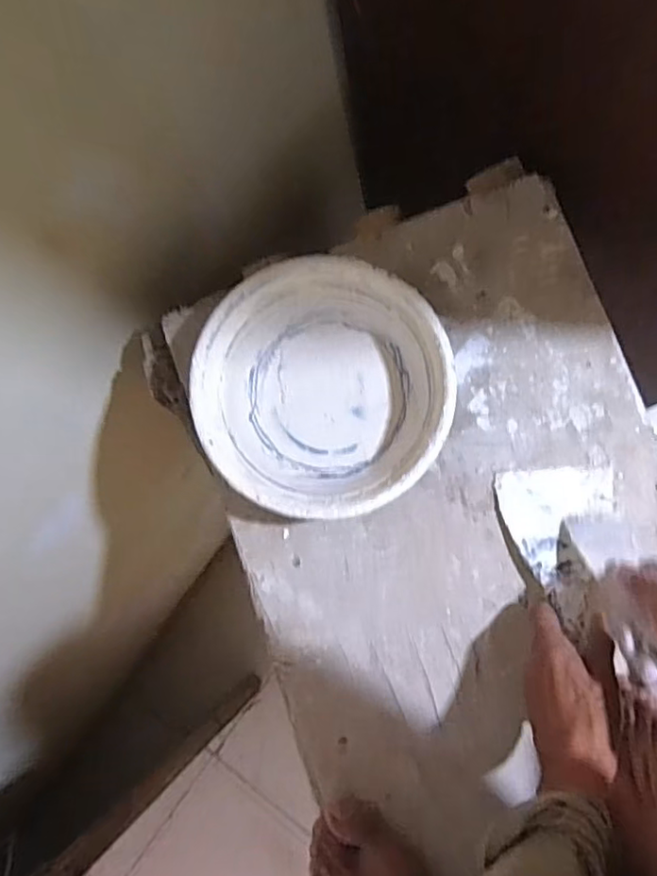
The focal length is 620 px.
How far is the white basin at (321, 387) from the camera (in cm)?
50.6
